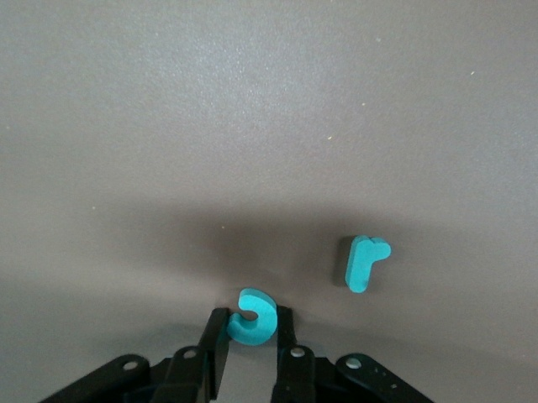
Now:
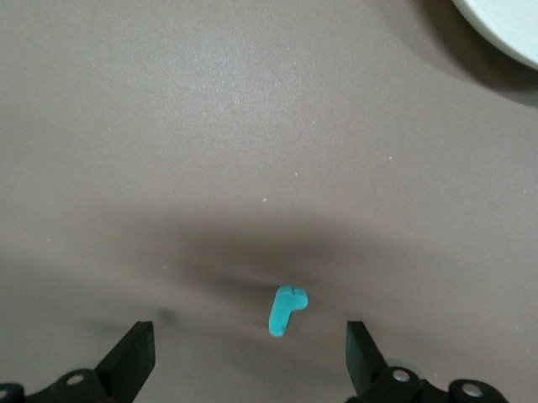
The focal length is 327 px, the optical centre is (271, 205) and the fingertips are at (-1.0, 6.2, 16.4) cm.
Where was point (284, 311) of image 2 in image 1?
[365, 263]
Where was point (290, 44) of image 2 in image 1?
out of view
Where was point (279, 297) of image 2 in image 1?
[358, 247]
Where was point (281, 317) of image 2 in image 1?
[362, 270]
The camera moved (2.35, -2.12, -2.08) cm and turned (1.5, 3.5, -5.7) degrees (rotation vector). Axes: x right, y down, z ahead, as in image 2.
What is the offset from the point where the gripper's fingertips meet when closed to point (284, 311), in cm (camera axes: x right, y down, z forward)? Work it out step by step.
Match in image 1: (365, 263)
Lens distortion: small
Corrected for the turn = (365, 263) rotated by (-1.5, -3.5, 5.7) degrees = (338, 279)
Shift in x = 338 − 284 = 54 px
Pixels from centre = 338 − 271 = 67 px
Depth = (focal length × move right − pixels from centre × move ahead) / shift = (327 × 2.35 − 67 × (-2.08)) / 54 = (768.45 − (-139.36)) / 54 = 907.81 / 54 = 16.8 cm
Right of the camera = (x − centre x) × depth / focal length = (284 − 271) × 16.8 / 327 = 0.7 cm
Down from the camera = (y − centre y) × depth / focal length = (311 − 205) × 16.8 / 327 = 5.4 cm
Offset = (right, down, depth) − fingertips = (0.7, 5.4, 16.8) − (-1.0, 6.2, 16.4) = (1.7, -0.8, 0.4) cm
Between the fingers? yes
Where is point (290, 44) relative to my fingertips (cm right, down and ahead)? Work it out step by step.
Match in image 1: out of view, so can't triangulate
Depth ≈ 15.9 cm
Right of the camera = (x − centre x) × depth / focal length = (290 − 271) × 15.9 / 327 = 0.9 cm
Down from the camera = (y − centre y) × depth / focal length = (44 − 205) × 15.9 / 327 = -7.8 cm
Offset = (right, down, depth) − fingertips = (0.9, -7.8, 15.9) − (-1.0, 6.2, 16.4) = (1.9, -14.0, -0.5) cm
Between the fingers? no
